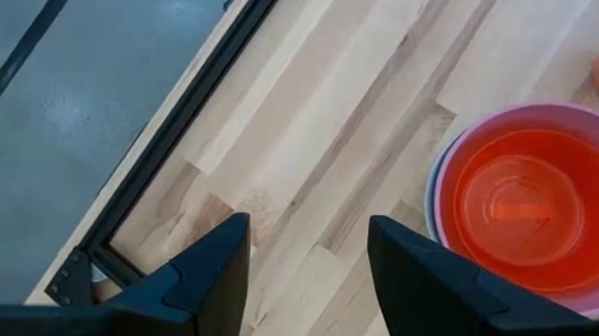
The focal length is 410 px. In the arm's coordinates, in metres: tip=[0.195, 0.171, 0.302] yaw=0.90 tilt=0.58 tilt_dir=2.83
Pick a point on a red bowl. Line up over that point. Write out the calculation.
Red bowl: at (542, 195)
Spot straight below the gripper: (353, 238)
Offset right in the picture ~ 0.158 m
Offset up in the picture ~ 0.034 m
Picture right, in the arm's axes = (cos(yaw), sin(yaw)) = (cos(0.90), sin(0.90)) = (0.622, 0.783)
Picture up, in the arm's axes = (-sin(yaw), cos(yaw)) = (-0.783, 0.622)
Move = offset right * picture right + offset up * picture up = 0.158 * (0.622, 0.783) + 0.034 * (-0.783, 0.622) = (0.072, 0.145) m
Goal = tip + move = (0.195, 0.171) + (0.072, 0.145) = (0.267, 0.316) m
Length of the move = sqrt(0.072**2 + 0.145**2) = 0.162 m
Already lined up (within 0.02 m)? 0.162 >= 0.02, so no
